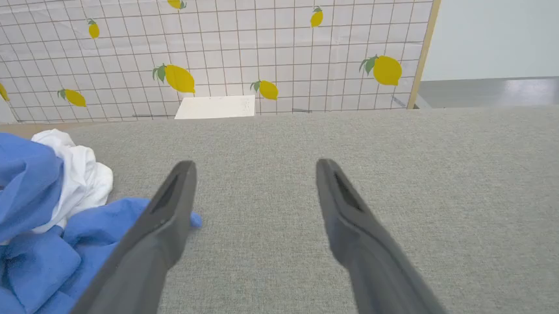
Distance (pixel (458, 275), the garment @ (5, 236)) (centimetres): 30.3
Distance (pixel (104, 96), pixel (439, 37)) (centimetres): 107.5
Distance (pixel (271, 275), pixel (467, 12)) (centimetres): 111.3
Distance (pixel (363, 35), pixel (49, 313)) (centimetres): 87.1
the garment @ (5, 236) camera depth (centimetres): 17.7
